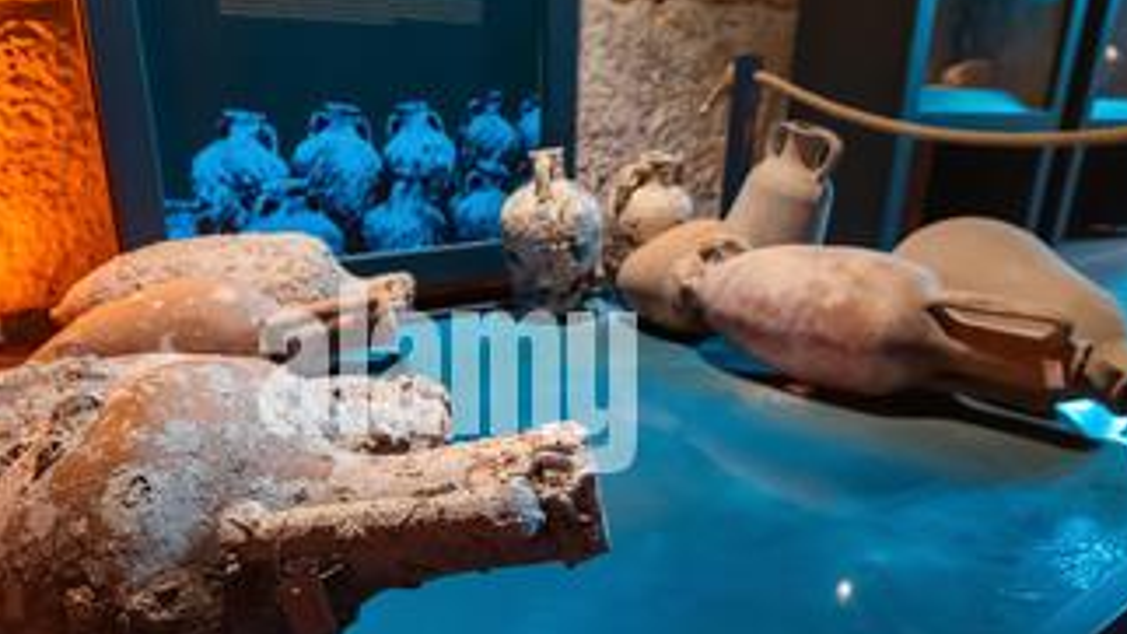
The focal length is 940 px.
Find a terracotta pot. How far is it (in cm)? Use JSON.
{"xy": [1051, 292], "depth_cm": 180.3}
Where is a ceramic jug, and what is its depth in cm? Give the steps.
Location: (887, 327)
Edge pixels: (698, 285), (1086, 383)
Apparent size = √((1086 - 698)² + (383 - 285)²) = 400 px
Physical size ≈ 77.3 cm
Depth = focal length · physical size / apparent size = 940 · 77.3 / 400 = 181.7 cm
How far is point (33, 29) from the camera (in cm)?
222.7
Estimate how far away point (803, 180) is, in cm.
247.5
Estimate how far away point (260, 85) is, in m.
2.409
